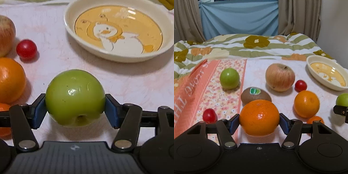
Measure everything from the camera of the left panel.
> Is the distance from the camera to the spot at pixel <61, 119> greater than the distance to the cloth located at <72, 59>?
no
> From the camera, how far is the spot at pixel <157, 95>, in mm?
about 207 millimetres
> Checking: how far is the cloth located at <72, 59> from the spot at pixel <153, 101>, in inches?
about 5.2 inches
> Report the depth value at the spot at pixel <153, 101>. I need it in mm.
about 203 millimetres
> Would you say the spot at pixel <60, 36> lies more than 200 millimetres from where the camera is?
yes
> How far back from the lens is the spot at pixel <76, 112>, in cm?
about 12.0 centimetres
